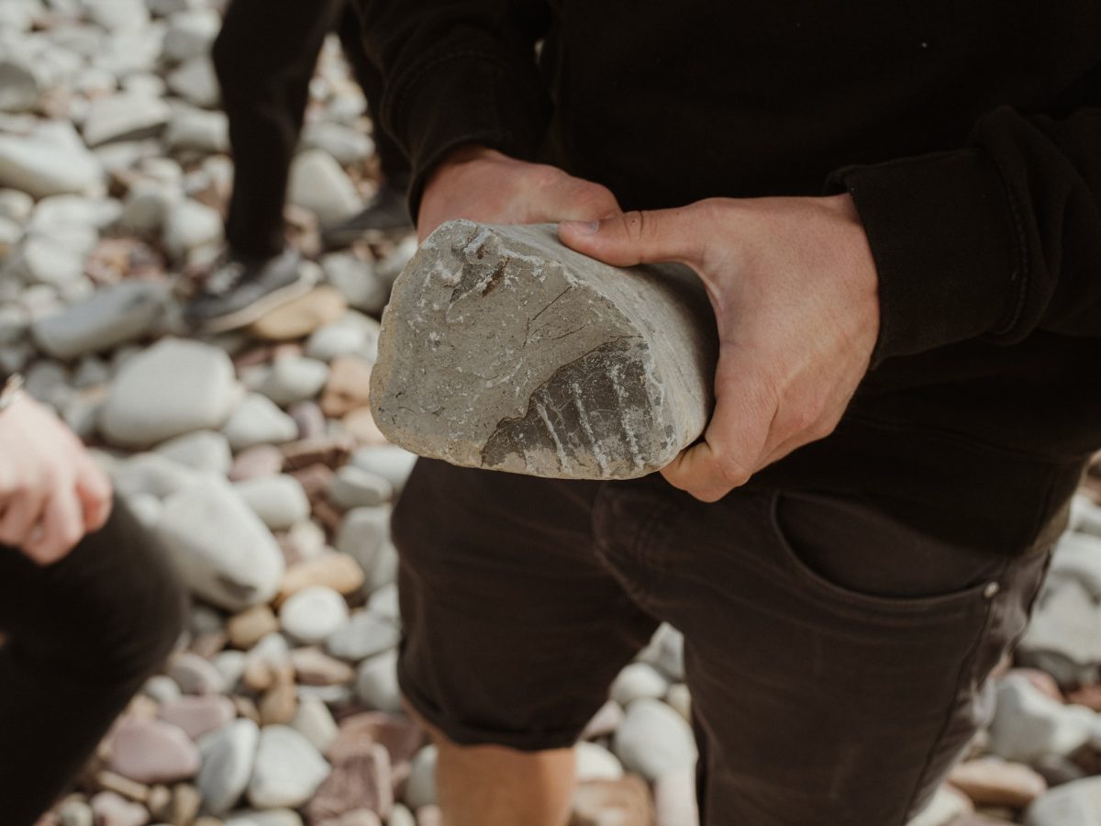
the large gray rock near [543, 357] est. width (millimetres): 124
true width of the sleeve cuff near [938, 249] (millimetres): 72
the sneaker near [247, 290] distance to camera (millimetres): 1790
